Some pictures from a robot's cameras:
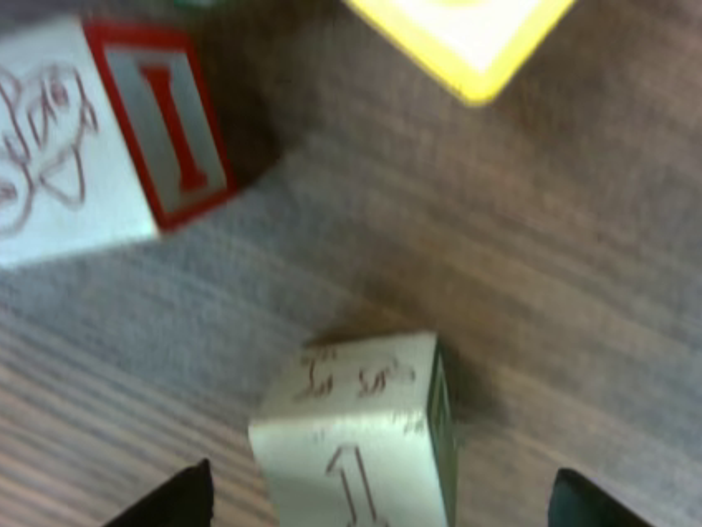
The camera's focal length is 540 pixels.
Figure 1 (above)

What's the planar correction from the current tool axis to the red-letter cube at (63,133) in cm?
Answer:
4.2 cm left and 6.1 cm up.
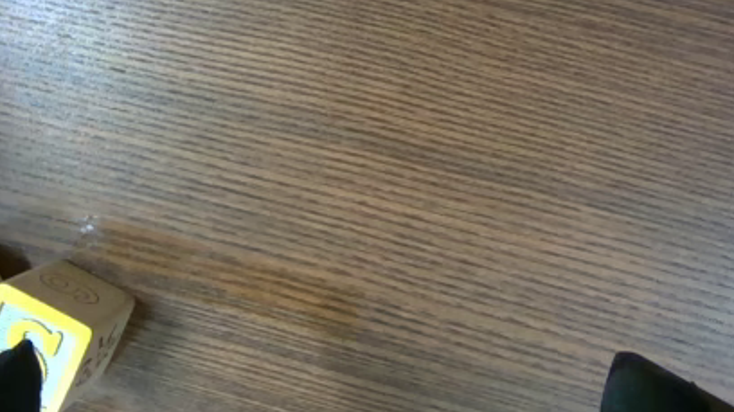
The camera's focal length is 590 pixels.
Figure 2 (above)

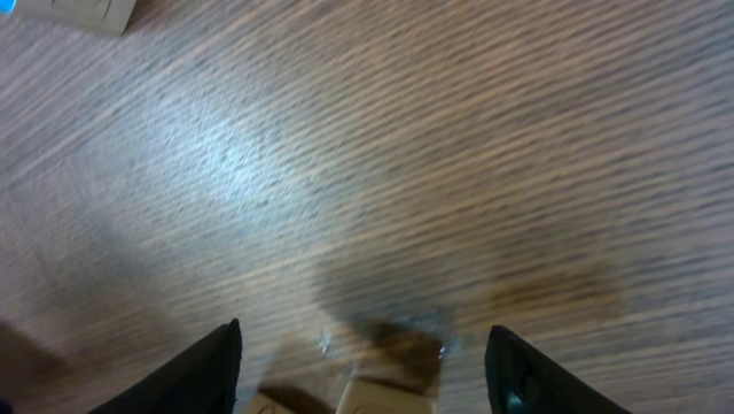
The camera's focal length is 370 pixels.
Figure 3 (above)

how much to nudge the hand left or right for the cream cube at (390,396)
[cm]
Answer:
0.9 cm right.
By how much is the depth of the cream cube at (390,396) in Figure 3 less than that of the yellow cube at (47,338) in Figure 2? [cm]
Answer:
3.5 cm.
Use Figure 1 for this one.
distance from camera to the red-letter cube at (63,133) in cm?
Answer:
~7.1 cm.
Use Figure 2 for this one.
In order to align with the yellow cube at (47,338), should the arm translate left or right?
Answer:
Left.
